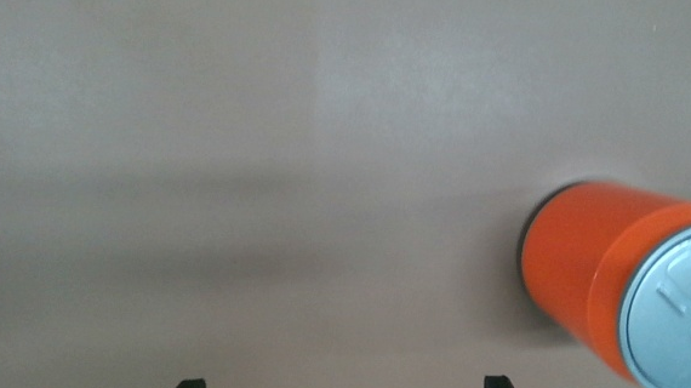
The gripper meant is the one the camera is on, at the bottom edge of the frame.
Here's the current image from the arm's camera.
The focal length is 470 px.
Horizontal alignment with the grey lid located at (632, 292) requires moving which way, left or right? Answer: Right, I think.
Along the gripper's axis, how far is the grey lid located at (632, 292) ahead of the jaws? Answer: 20.9 centimeters in the pointing direction.
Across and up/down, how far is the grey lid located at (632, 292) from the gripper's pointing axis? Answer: Move the gripper 21.9 centimeters to the right and 3.0 centimeters down.
